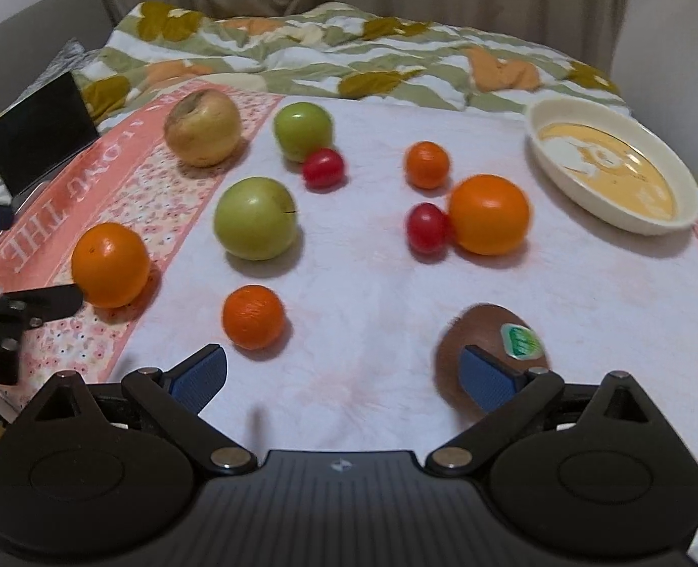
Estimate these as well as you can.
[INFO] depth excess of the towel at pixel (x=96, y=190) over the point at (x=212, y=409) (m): 0.119
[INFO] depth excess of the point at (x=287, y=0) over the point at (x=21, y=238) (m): 0.879
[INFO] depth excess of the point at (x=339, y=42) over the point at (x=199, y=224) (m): 0.678
